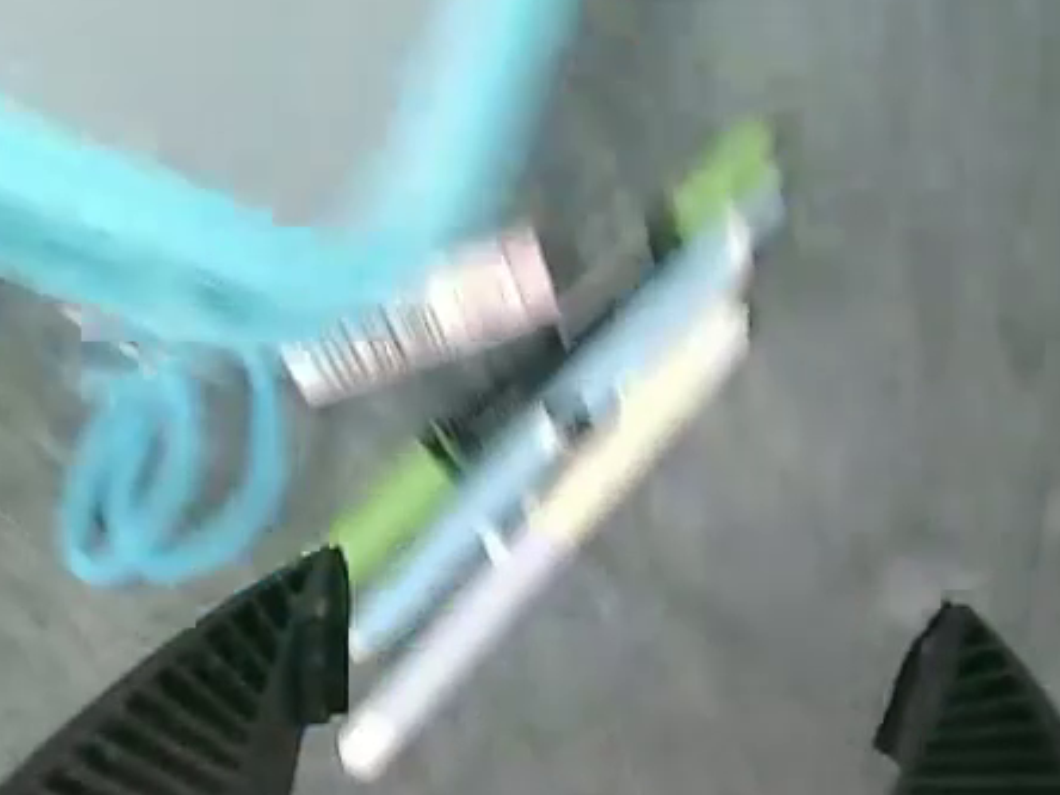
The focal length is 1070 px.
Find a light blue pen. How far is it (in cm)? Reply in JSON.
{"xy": [707, 268], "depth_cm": 23.8}
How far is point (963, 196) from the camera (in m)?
0.239
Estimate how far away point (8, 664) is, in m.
0.260
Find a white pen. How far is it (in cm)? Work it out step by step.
Position in the image: (681, 380)
Edge pixels: (345, 768), (742, 307)
Apparent size = √((742 − 345)² + (768 − 307)²) = 608 px
True size ≈ 14.6 cm
Distance from the camera = focal length × true size ÷ apparent size = 1070 × 14.6 ÷ 608 = 25.7 cm
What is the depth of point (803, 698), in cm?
26.4
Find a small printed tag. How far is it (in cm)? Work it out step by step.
Position in the image: (490, 292)
Edge pixels: (286, 366), (548, 270)
Apparent size = √((548 − 286)² + (366 − 270)²) = 279 px
True size ≈ 6.1 cm
Distance from the camera = focal length × true size ÷ apparent size = 1070 × 6.1 ÷ 279 = 23.4 cm
